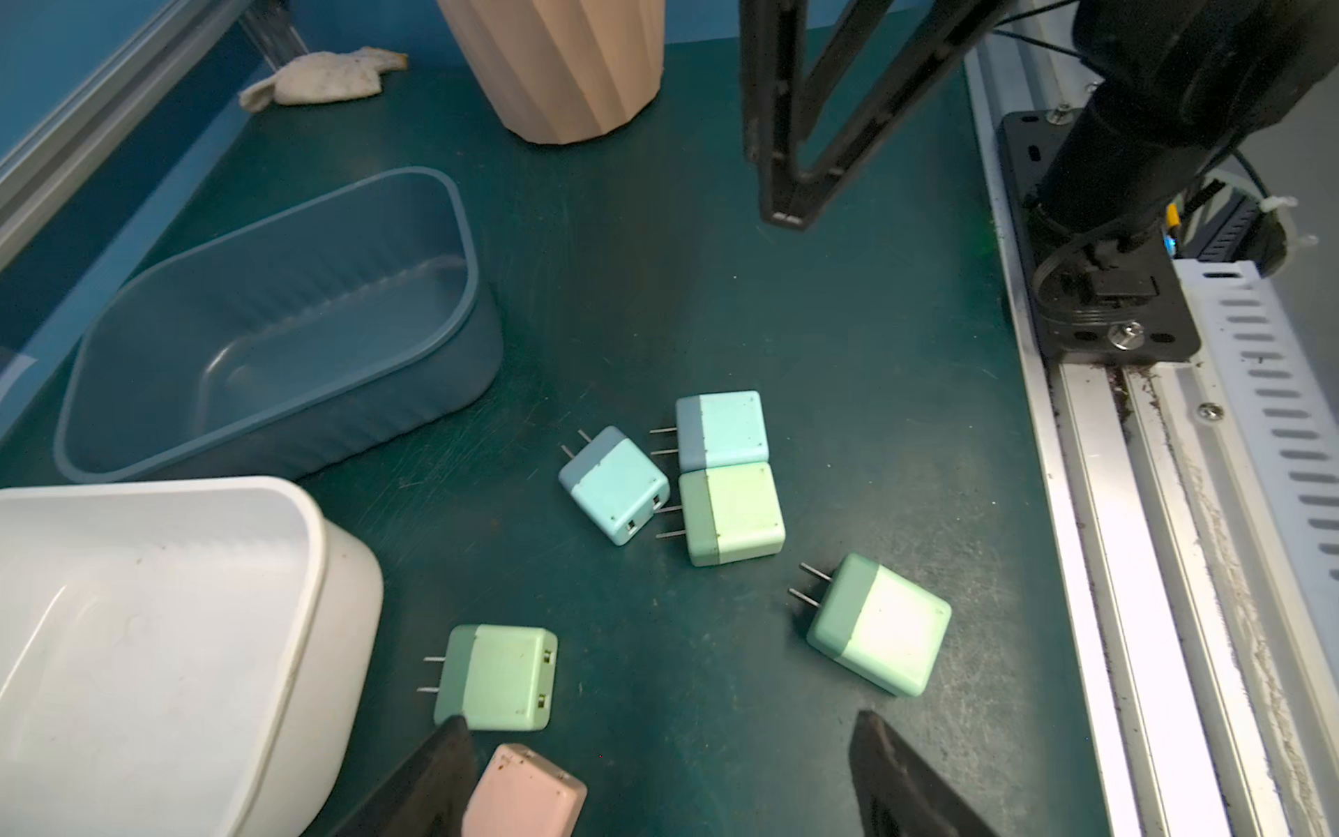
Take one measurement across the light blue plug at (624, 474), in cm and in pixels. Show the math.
True span ~ 4.0 cm
Opposite edges: (586, 512), (645, 454)
Apparent span = sqrt((645 - 586)**2 + (512 - 454)**2) = 83 px
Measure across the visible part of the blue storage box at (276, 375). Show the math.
True span ~ 16.4 cm
Opposite edges: (221, 237), (314, 470)
Apparent span = sqrt((314 - 221)**2 + (470 - 237)**2) = 251 px
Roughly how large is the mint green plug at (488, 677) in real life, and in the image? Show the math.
True span ~ 4.9 cm
Opposite edges: (441, 675), (553, 682)
Apparent span = sqrt((553 - 441)**2 + (682 - 675)**2) = 112 px
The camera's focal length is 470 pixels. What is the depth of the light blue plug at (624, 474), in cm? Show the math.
Distance from the camera = focal length * true span / apparent span = 470 * 4.0 / 83 = 22.7 cm
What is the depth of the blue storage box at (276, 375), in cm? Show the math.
Distance from the camera = focal length * true span / apparent span = 470 * 16.4 / 251 = 30.7 cm
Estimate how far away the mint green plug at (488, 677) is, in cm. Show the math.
Distance from the camera = focal length * true span / apparent span = 470 * 4.9 / 112 = 20.6 cm
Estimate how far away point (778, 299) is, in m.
0.296
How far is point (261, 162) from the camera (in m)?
0.453
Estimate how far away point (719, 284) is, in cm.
30.7
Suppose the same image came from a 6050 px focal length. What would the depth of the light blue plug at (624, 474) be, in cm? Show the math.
Distance from the camera = focal length * true span / apparent span = 6050 * 4.0 / 83 = 291.6 cm
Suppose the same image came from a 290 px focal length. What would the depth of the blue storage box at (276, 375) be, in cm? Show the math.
Distance from the camera = focal length * true span / apparent span = 290 * 16.4 / 251 = 18.9 cm
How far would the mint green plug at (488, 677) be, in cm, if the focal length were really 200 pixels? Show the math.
Distance from the camera = focal length * true span / apparent span = 200 * 4.9 / 112 = 8.8 cm
